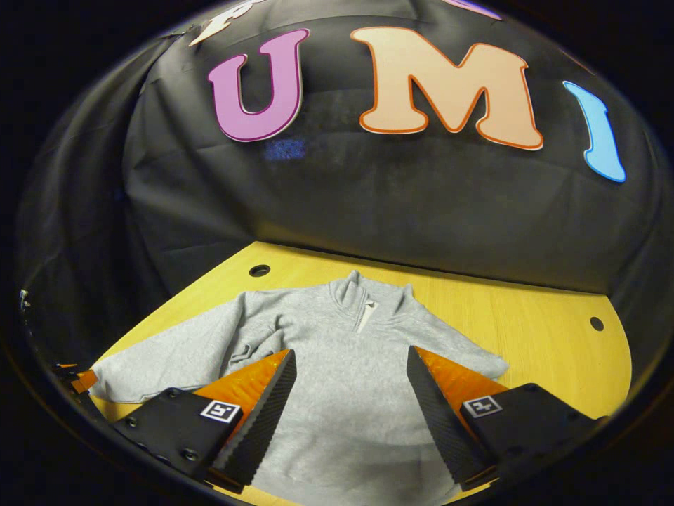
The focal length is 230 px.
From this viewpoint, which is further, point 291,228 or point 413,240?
point 291,228

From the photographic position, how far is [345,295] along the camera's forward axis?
0.424 metres

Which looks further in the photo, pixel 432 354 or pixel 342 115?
pixel 342 115

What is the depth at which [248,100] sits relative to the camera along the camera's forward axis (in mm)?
362

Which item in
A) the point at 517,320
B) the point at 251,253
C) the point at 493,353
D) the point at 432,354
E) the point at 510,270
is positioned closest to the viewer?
the point at 432,354

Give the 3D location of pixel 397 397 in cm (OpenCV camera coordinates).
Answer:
(7.2, 20.2, 21.7)

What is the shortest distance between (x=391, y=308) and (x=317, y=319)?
0.129 m

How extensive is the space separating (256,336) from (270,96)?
51.2 cm

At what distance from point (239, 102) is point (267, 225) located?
37.1 cm

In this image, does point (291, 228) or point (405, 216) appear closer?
point (405, 216)

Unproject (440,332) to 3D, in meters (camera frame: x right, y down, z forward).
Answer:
(0.158, 0.139, 0.300)

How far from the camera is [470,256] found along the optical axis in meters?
0.412

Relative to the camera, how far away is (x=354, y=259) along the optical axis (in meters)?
0.561

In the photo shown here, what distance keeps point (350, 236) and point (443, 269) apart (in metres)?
0.227

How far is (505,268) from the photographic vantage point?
387mm

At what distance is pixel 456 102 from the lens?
0.867 feet

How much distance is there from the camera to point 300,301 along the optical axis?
0.415 m

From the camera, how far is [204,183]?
0.529m

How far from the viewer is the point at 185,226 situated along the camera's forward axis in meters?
0.590

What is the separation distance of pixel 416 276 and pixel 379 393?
313 mm

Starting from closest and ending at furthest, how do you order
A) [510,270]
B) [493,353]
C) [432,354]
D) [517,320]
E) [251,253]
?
[432,354] → [493,353] → [517,320] → [510,270] → [251,253]

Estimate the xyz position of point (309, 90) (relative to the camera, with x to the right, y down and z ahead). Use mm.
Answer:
(-60, -363, 331)

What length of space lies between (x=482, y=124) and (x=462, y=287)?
37.4 centimetres
